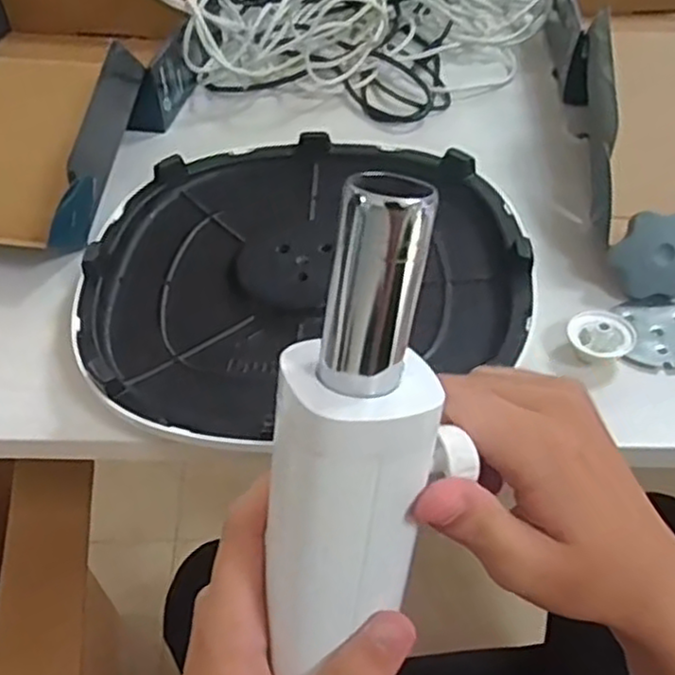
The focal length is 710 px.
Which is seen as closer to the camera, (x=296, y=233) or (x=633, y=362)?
(x=633, y=362)

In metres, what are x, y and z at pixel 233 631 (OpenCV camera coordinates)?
(-0.039, 0.109, 0.244)

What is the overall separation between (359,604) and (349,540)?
0.031 m

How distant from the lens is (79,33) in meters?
1.091

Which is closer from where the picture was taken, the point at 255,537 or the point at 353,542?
the point at 353,542

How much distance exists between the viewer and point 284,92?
0.938 meters

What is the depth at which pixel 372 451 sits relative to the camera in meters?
0.199

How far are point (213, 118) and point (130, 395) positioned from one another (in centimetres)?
50.1

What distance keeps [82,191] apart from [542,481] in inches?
23.51

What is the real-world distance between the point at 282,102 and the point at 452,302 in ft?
1.382

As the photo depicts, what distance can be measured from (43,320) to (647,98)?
734 millimetres

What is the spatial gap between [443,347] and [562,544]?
372 millimetres

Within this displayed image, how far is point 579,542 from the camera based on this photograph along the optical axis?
0.238m

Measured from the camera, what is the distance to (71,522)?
29.86 inches

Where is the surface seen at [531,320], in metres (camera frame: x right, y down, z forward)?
(0.152, -0.008, 0.585)

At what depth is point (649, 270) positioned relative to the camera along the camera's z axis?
636mm

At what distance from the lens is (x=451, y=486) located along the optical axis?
21.6 centimetres

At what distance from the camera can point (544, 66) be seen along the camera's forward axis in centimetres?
97.4

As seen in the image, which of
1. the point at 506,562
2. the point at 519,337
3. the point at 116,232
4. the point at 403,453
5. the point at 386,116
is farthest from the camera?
the point at 386,116

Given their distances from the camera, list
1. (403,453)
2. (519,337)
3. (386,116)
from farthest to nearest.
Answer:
(386,116) → (519,337) → (403,453)

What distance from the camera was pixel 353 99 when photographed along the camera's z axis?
915 millimetres

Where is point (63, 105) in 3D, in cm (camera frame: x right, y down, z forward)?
(-34.7, -28.1, 91.6)

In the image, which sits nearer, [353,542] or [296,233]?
[353,542]
